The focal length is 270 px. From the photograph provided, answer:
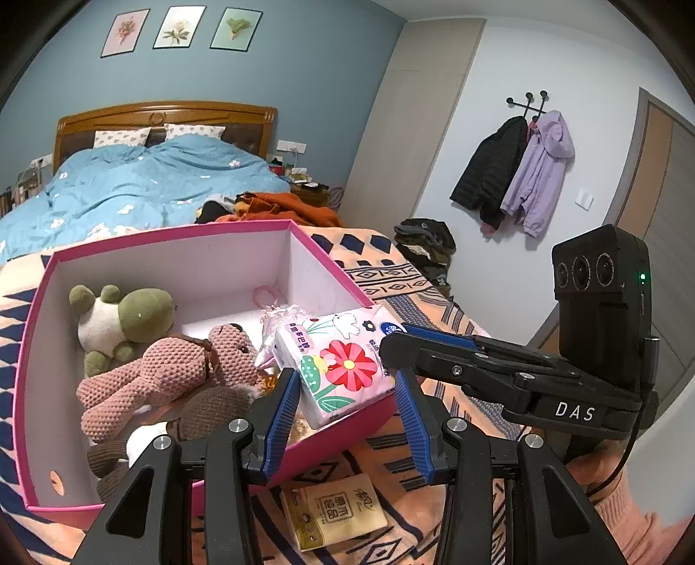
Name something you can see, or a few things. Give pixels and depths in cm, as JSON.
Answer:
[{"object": "green frog plush", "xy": [126, 317], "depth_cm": 18.5}, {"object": "pink knitted bunny", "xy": [173, 369], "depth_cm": 16.4}]

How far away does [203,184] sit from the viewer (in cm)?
100.3

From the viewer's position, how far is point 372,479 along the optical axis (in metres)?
0.208

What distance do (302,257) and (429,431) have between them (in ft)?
0.850

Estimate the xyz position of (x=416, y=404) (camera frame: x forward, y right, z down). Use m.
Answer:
(0.089, 0.024, 0.035)

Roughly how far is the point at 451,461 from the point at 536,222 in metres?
1.400

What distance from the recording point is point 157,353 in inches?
6.70

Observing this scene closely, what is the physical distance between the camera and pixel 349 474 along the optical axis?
206 millimetres

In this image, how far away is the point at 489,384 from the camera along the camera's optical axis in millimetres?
96

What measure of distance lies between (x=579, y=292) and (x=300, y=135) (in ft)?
7.438

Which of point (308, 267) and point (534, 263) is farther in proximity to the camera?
point (534, 263)

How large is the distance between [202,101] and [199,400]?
2066 mm

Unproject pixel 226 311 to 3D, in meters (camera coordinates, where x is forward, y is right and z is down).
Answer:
(0.304, -0.151, 0.006)

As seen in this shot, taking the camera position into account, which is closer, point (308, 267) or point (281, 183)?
point (308, 267)

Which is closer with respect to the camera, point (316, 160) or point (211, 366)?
point (211, 366)

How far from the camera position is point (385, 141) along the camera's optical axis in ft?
6.064

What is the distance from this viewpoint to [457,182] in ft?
4.812

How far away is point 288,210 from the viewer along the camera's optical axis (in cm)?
69.1
